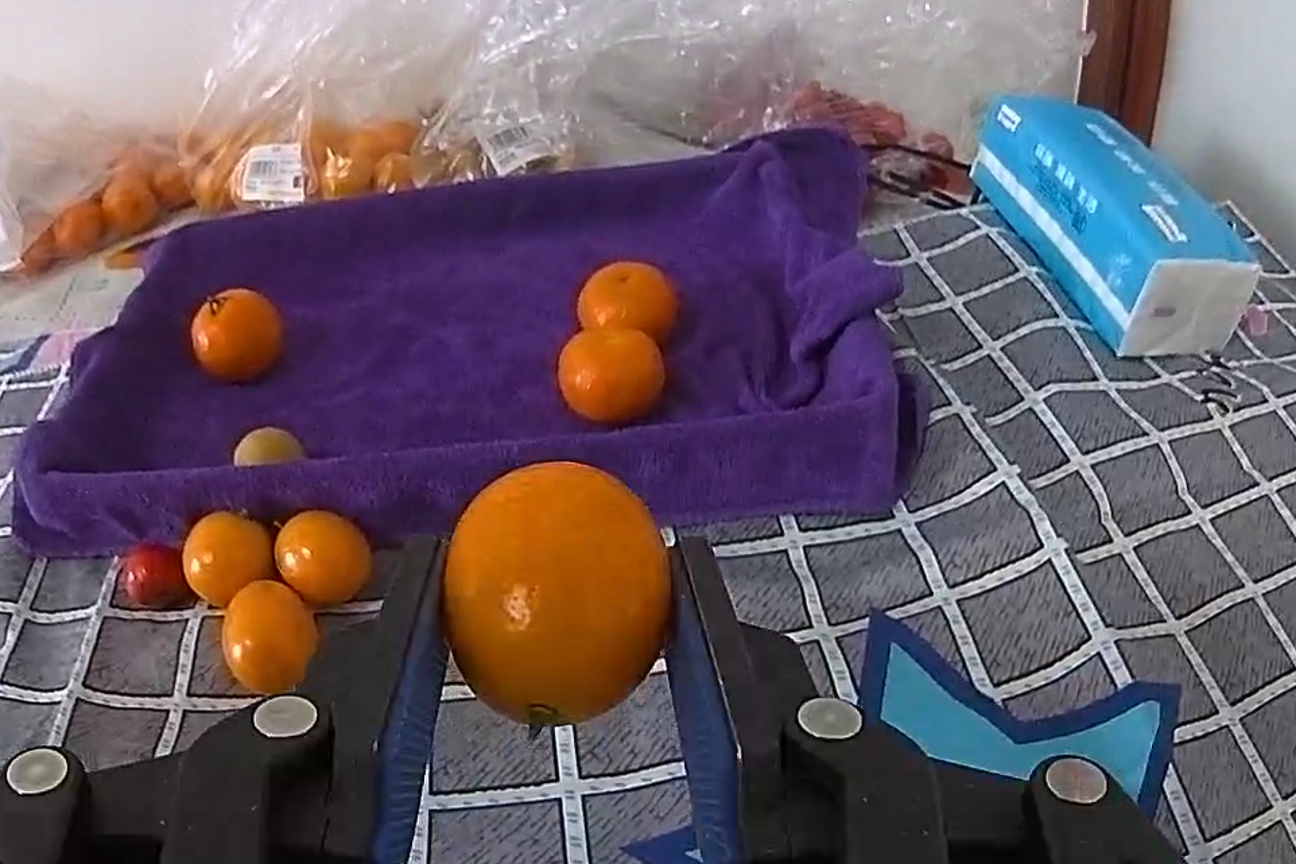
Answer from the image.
Please state which is smaller in reality, the blue tissue pack or the large orange near (553, 561).
1. the blue tissue pack
2. the large orange

2

Keeping the woven grey checked cover near (1249, 530) where it is, which way must the purple towel near (425, 312) be moved to reach it, right or left?
1. right
2. left

1

On screen, must the purple towel near (425, 312) move down or up to reach the woven grey checked cover near (1249, 530)?
1. down
2. up

1

If the robot picked up the large orange near (553, 561) and set it down at the purple towel near (425, 312), would the object move farther from the camera or closer to the camera?
1. farther
2. closer

1

Where the large orange near (553, 561) currently is, that's where the blue tissue pack near (1144, 256) should go; what's the move in the camera's left/right, up/down and forward/back directions?
1. 25 cm to the left, 7 cm down, 19 cm back
2. 25 cm to the left, 7 cm up, 19 cm back
3. 25 cm to the right, 7 cm up, 19 cm back
4. 25 cm to the right, 7 cm down, 19 cm back

1

The woven grey checked cover near (1249, 530) is fixed in place. Closer to the camera or farther from it: which way does the large orange near (553, 561) have to go to reach it?
1. closer
2. farther

2

